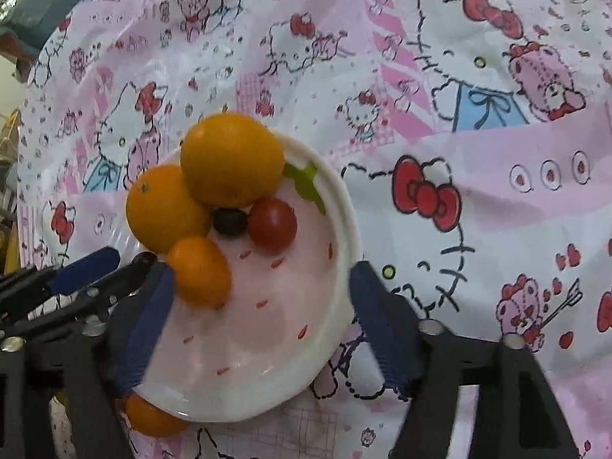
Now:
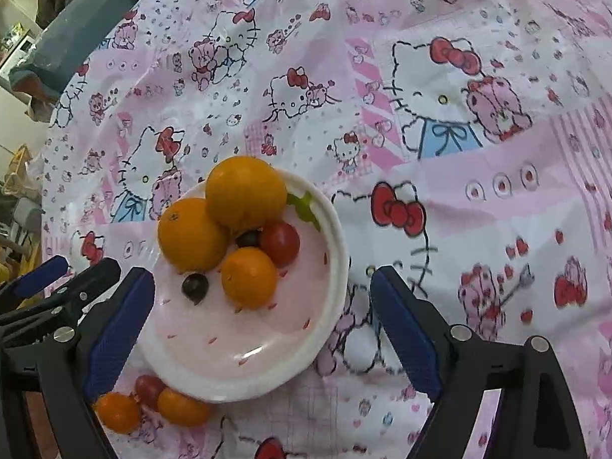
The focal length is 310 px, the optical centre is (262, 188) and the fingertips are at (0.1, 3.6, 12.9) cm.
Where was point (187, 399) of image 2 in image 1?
[154, 409]
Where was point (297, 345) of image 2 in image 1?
[291, 357]
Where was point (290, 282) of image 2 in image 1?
[284, 276]
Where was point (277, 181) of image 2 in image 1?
[272, 147]
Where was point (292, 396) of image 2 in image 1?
[282, 417]
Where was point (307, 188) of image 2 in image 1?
[311, 158]
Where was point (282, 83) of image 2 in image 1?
[283, 31]
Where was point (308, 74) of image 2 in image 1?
[315, 22]
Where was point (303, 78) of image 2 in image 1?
[309, 27]
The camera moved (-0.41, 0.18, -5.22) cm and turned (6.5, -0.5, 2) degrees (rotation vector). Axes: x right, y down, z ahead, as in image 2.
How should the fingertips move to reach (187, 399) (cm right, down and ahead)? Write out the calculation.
Match in image 1: (154, 409)
Lens distortion: too large to triangulate
Depth ~ 18.6 cm
Right of the camera ~ -5.6 cm
Down from the camera ~ 15.7 cm
Offset = (right, down, depth) - fingertips = (-5.6, 15.7, 18.6) - (0.1, 3.6, 12.9) = (-5.7, 12.1, 5.7) cm
Between the fingers? no
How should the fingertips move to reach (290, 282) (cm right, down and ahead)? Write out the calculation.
Match in image 1: (284, 276)
Lens distortion: small
Corrected for the turn = (284, 276) rotated by (-6.5, 0.5, -2) degrees = (291, 315)
Parallax in y = 315 - 282 = 33 px
Pixels from centre = 315 - 188 = 127 px
Depth = (focal length * move down - pixels from centre * move ahead) / parallax = (310 * 0.18 - 127 * (-5.22)) / 33 = (55.8 - (-662.94)) / 33 = 718.74 / 33 = 21.8 cm
Right of the camera ~ 2.1 cm
Down from the camera ~ 6.9 cm
Offset = (right, down, depth) - fingertips = (2.1, 6.9, 21.8) - (0.1, 3.6, 12.9) = (2.0, 3.3, 8.9) cm
Between the fingers? no
